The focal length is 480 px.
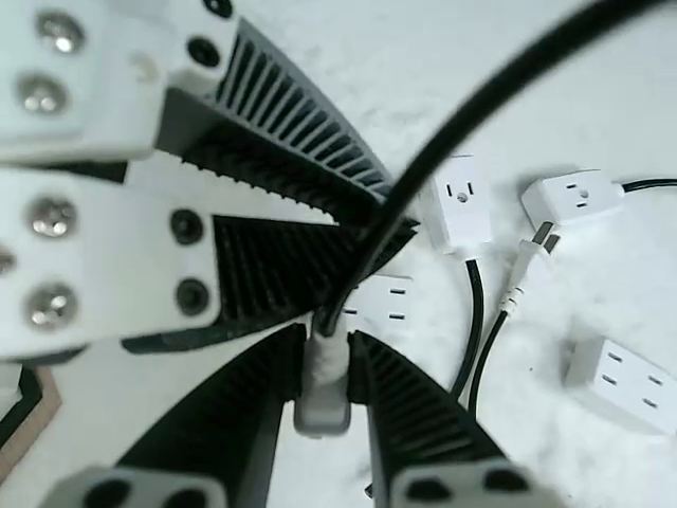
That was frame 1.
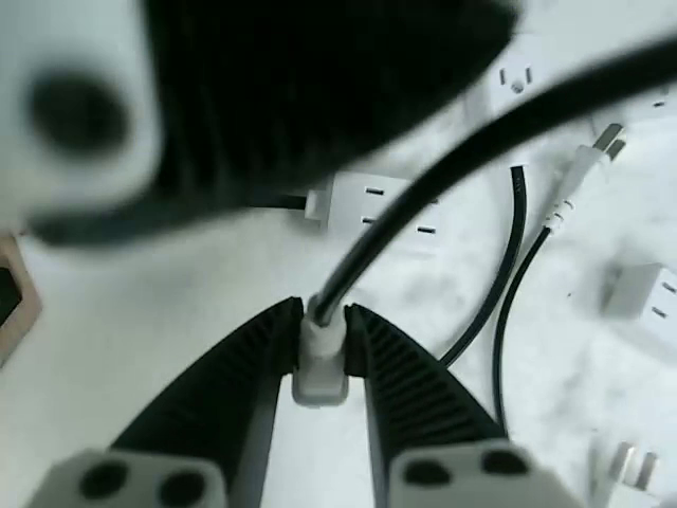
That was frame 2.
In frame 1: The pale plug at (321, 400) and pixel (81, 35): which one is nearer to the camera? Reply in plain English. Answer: Pixel (81, 35) is closest.
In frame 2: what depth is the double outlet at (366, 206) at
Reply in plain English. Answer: Close to 19.8 centimetres.
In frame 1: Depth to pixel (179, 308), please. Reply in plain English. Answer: Looks like 7.5 centimetres.
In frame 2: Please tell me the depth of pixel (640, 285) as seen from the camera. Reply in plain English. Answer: 20.5 centimetres from the camera.
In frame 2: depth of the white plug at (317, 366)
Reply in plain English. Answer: Estimated at 12.5 centimetres.
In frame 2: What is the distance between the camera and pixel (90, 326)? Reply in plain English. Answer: Somewhere near 17.6 centimetres.
